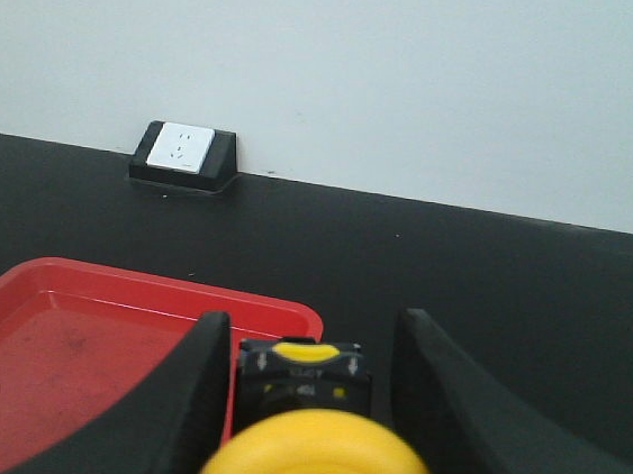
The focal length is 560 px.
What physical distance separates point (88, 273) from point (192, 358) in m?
0.541

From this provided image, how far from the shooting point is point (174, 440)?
0.075 metres

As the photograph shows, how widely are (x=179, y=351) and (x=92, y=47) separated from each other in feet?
2.989

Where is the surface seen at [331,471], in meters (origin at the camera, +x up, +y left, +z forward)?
(-0.033, -0.002, 0.081)

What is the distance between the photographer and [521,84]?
765 millimetres

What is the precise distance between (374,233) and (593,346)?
0.300m

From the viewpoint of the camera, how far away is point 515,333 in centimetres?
60.3

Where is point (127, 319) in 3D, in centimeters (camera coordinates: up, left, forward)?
(-8.4, 19.2, 57.2)

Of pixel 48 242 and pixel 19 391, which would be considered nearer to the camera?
pixel 19 391

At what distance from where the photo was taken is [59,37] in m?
0.887

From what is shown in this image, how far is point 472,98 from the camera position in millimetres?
788

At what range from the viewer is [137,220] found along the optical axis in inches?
29.64

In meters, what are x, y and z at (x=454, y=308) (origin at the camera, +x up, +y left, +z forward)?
(-0.080, -0.156, 0.633)

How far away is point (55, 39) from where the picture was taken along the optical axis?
890 mm

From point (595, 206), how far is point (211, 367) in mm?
845

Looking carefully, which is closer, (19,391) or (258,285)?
(19,391)

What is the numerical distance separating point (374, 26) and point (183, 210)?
0.373 m

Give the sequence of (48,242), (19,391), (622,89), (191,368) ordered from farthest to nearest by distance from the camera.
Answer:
(622,89)
(48,242)
(19,391)
(191,368)

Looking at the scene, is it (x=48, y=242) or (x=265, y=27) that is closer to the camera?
(x=48, y=242)

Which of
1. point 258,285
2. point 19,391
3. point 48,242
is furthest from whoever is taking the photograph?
point 48,242

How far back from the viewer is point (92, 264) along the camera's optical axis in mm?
601

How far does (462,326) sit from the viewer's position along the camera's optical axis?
606 millimetres
